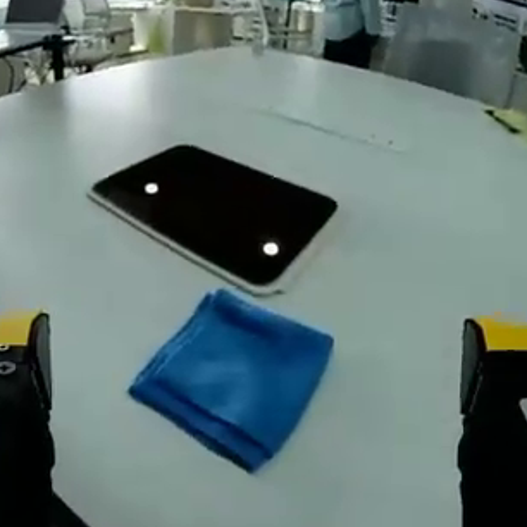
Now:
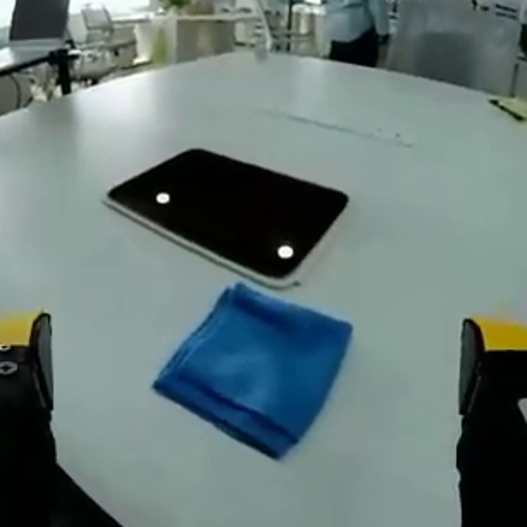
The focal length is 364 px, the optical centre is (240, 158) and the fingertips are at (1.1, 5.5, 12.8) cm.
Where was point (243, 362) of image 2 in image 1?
[221, 372]
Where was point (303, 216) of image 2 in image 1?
[290, 220]
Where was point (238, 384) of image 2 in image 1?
[215, 395]
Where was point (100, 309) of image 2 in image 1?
[81, 306]
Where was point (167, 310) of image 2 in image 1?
[148, 313]
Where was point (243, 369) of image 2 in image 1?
[221, 379]
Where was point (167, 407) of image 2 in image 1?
[143, 413]
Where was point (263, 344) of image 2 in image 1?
[242, 354]
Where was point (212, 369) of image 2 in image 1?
[189, 378]
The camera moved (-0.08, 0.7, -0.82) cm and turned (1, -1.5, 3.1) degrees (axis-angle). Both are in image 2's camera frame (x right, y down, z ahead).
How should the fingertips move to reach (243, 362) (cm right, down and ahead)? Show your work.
In image 1: (221, 372)
Lens distortion: too large to triangulate
Estimated depth ≈ 19.9 cm
Right of the camera ≈ 0.2 cm
Down from the camera ≈ 12.6 cm
Offset = (right, down, depth) - fingertips = (0.2, 12.6, 19.9) - (1.1, 5.5, 12.8) = (-0.9, 7.1, 7.1) cm
Between the fingers? no
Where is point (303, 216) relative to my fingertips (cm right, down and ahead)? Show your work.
In image 1: (290, 220)
Lens distortion: small
Corrected for the turn = (290, 220) rotated by (-1, 1.5, -3.1) degrees = (303, 224)
Parallax in y = 224 - 216 = 8 px, too small to triangulate
Estimated depth ≈ 35.8 cm
Right of the camera = (x - centre x) * depth / focal length = (303 - 240) * 35.8 / 364 = 6.2 cm
Down from the camera = (y - centre y) * depth / focal length = (216 - 158) * 35.8 / 364 = 5.7 cm
Offset = (right, down, depth) - fingertips = (6.2, 5.7, 35.8) - (1.1, 5.5, 12.8) = (5.1, 0.2, 23.0) cm
Between the fingers? no
